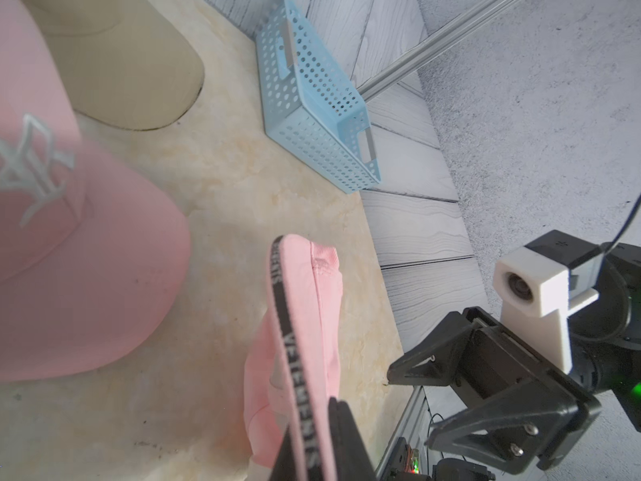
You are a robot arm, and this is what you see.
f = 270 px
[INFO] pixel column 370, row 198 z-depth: 72.3cm
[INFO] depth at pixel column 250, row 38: 45.8cm
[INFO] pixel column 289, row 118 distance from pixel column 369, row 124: 28.8cm
